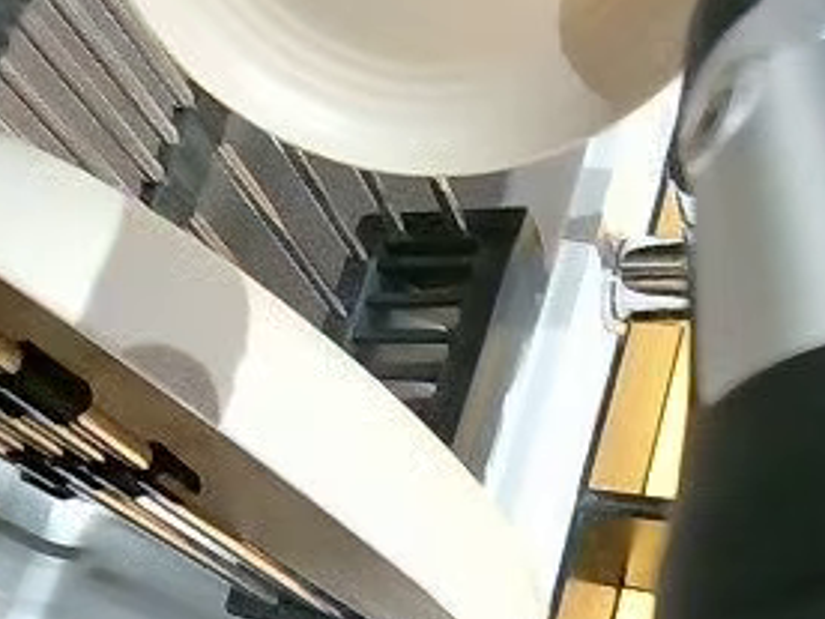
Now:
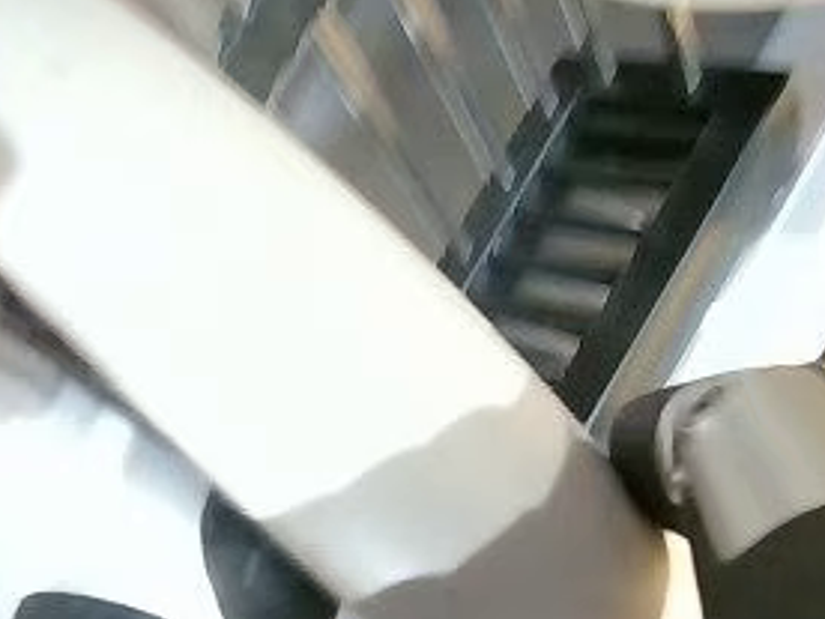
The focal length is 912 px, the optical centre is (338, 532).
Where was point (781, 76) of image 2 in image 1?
[522, 209]
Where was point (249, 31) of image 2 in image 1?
hidden
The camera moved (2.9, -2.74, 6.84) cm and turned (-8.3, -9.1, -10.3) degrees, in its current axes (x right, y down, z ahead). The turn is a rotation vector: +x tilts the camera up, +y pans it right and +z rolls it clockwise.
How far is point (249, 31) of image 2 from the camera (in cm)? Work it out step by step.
In image 1: hidden, so can't triangulate
Estimated depth ≈ 23.6 cm
